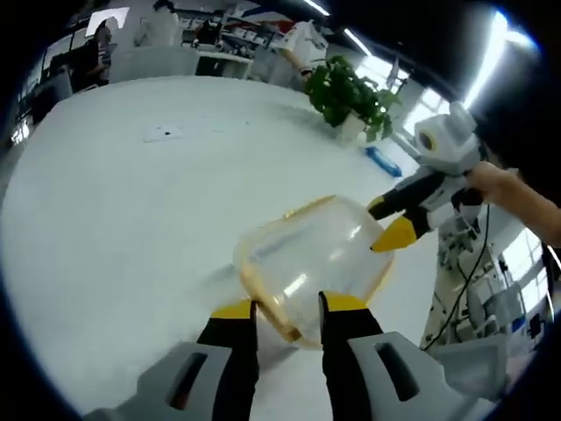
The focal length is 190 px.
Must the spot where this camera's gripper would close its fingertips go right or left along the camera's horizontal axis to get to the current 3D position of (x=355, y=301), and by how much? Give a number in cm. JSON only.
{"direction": "right", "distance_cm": 4.3}

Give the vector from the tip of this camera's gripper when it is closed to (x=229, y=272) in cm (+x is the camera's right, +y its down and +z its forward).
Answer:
(-5.8, 1.5, 6.1)

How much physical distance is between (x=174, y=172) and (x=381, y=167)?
685mm

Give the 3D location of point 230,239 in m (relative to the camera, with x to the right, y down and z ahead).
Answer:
(-0.066, 0.034, 0.211)

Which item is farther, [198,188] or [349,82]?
[349,82]

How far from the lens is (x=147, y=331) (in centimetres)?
10.7

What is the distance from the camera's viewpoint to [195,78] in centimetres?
63.0

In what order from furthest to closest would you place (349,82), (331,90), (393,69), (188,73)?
(393,69)
(188,73)
(331,90)
(349,82)

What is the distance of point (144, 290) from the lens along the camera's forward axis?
130 mm

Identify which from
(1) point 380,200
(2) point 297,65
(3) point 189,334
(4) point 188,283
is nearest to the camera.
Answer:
(3) point 189,334

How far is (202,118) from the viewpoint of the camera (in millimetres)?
377

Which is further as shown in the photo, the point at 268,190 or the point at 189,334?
the point at 268,190

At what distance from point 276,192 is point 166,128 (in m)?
0.275

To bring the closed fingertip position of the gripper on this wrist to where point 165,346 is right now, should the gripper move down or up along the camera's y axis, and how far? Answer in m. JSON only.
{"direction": "down", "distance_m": 0.071}

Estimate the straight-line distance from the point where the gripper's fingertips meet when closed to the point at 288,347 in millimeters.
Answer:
92

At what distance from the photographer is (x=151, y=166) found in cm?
22.9

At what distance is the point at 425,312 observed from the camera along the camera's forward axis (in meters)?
0.244

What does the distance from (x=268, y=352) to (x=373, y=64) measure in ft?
18.855

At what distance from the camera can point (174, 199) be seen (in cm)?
21.3

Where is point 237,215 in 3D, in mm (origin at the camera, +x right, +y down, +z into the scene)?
(-65, 6, 239)

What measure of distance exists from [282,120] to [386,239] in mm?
507

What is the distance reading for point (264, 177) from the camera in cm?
31.4

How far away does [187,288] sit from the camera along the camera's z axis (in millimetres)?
154

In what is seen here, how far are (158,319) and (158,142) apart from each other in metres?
0.295

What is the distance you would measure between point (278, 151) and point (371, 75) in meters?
5.289

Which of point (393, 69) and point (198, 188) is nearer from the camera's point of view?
point (198, 188)

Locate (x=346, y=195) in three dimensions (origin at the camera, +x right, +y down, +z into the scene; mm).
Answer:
(130, -34, 385)
